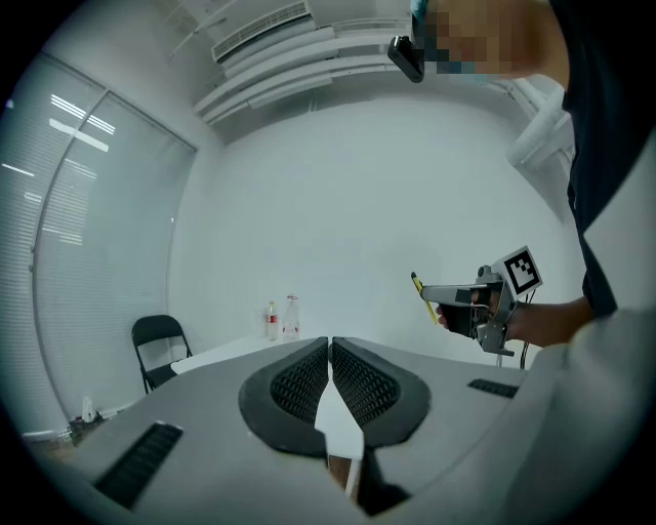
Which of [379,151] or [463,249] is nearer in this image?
[463,249]

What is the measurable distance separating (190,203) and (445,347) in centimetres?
230.9

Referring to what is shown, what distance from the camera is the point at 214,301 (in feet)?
3.66

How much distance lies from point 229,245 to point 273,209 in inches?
19.28

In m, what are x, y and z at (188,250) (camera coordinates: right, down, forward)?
(-1.354, -0.103, 1.178)

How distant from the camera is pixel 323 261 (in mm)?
916

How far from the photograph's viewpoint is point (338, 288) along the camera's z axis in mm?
873

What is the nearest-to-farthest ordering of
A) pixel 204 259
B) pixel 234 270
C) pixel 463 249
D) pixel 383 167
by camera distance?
pixel 463 249
pixel 383 167
pixel 234 270
pixel 204 259

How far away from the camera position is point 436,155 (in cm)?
80.3

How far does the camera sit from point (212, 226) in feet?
4.09

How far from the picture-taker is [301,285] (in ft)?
3.06

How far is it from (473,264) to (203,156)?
2.51m

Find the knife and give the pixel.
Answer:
[417, 283]

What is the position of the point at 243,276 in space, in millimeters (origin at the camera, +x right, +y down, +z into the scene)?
(-639, 111, 1062)

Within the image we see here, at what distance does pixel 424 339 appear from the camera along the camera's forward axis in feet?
2.33

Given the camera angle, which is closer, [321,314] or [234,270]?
[321,314]

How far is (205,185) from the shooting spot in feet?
4.26

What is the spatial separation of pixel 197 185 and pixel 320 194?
1.35 metres
